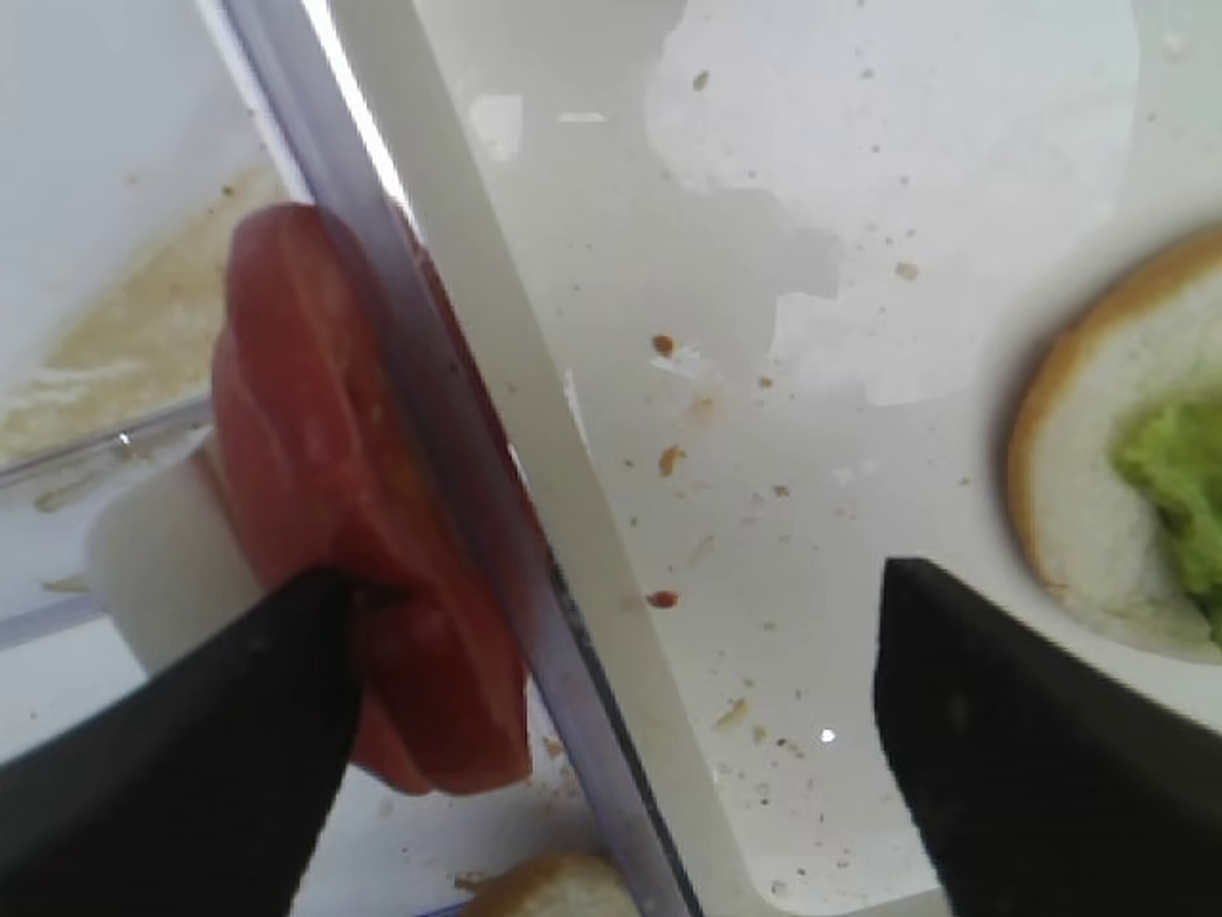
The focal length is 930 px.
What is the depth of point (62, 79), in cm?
15.3
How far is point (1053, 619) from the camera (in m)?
0.196
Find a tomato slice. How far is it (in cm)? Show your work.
Location: (333, 488)
Edge pixels: (231, 264), (468, 791)
Apparent span = √((468 - 231)² + (791 - 264)²) = 578 px
Real span ≈ 7.7 cm
Distance = focal length · real span / apparent span = 930 · 7.7 / 578 = 12.4 cm
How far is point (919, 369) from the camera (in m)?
0.175
